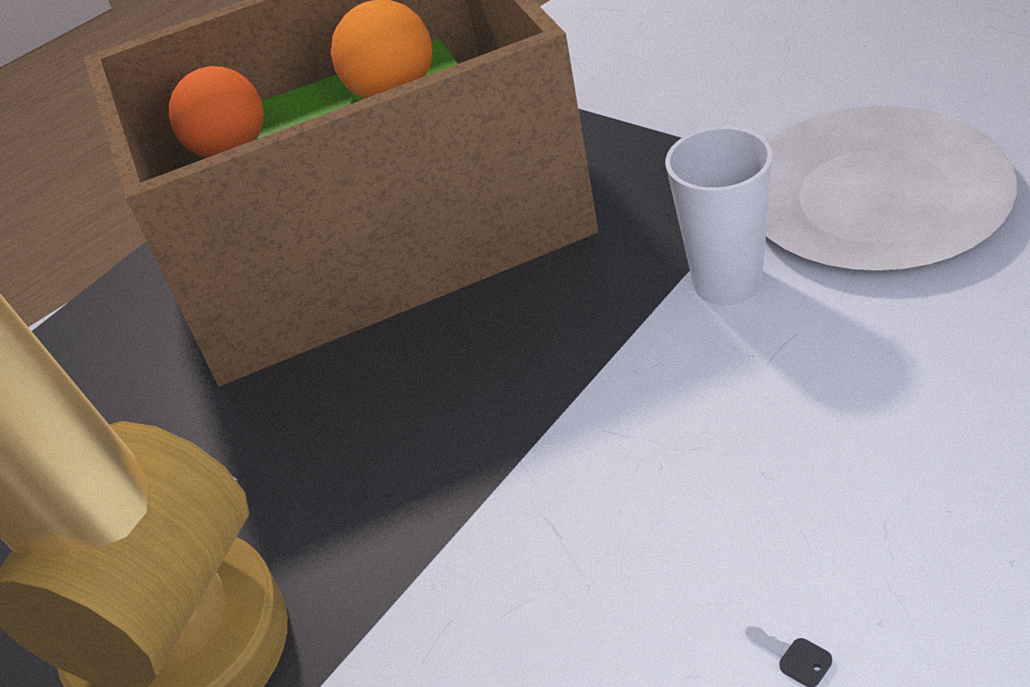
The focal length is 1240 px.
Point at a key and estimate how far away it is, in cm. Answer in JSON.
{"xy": [795, 656], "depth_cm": 64.9}
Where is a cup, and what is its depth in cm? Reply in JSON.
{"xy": [723, 212], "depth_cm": 78.3}
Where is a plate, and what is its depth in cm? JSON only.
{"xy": [886, 187], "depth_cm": 90.2}
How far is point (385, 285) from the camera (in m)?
0.882
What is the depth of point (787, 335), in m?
0.820
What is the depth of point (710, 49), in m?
1.080
